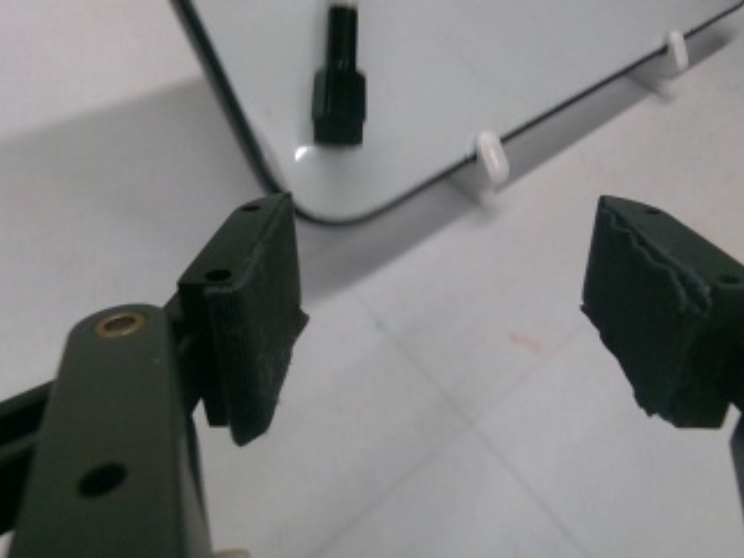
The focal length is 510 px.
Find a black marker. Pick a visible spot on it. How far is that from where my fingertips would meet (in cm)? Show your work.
Where the fingertips would meet: pixel (436, 257), depth ≈ 10.8 cm
Black marker: pixel (335, 101), depth ≈ 16.6 cm
Forward = object depth - fingertip depth = 16.6 - 10.8 = 5.8 cm
Right of the fingertips ≈ -3.0 cm
Down from the fingertips ≈ -5.4 cm
Total distance = sqrt(forward^2 + right^2 + down^2) = sqrt(5.8^2 + (-3.0)^2 + (-5.4)^2) = 8.5 cm
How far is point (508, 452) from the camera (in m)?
0.172
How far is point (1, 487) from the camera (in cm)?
6.4
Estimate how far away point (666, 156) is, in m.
0.282
